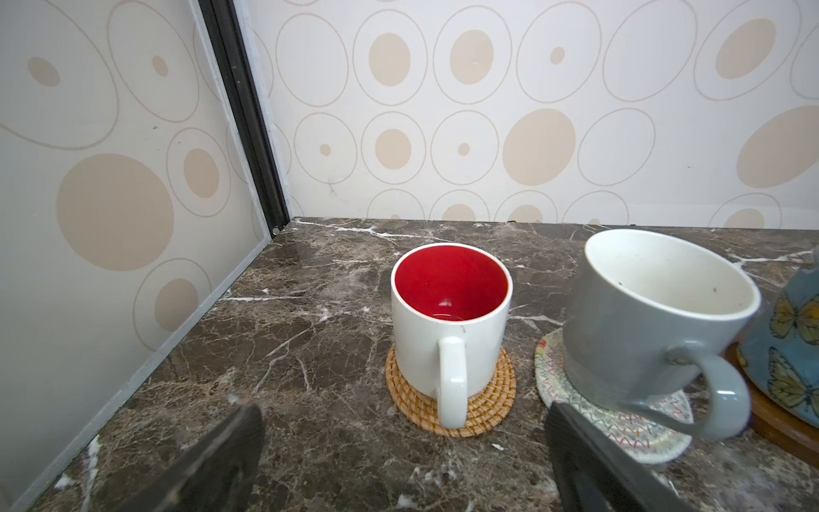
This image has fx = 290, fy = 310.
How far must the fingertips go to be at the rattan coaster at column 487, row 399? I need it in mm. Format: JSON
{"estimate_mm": 147}
